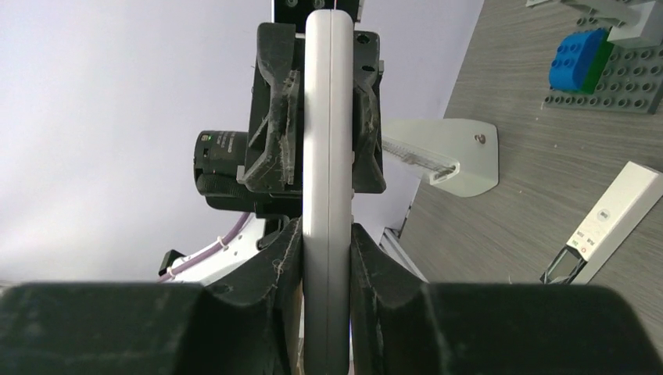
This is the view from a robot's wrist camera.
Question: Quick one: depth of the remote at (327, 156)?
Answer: Seen from the camera, the remote at (327, 156) lies at a depth of 112 mm.

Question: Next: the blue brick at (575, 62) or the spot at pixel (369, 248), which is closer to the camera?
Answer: Depth-wise, of the blue brick at (575, 62) and the spot at pixel (369, 248), the nearer is the spot at pixel (369, 248).

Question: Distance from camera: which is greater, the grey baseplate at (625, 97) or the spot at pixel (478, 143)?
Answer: In this photo, of the grey baseplate at (625, 97) and the spot at pixel (478, 143), the more distant one is the spot at pixel (478, 143).

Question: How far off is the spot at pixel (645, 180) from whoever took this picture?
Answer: The distance between the lens and the spot at pixel (645, 180) is 297 mm.

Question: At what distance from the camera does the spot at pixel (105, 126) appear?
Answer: From the lens, the spot at pixel (105, 126) is about 648 mm away.

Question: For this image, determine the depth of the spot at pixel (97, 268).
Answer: The spot at pixel (97, 268) lies at roughly 735 mm from the camera.

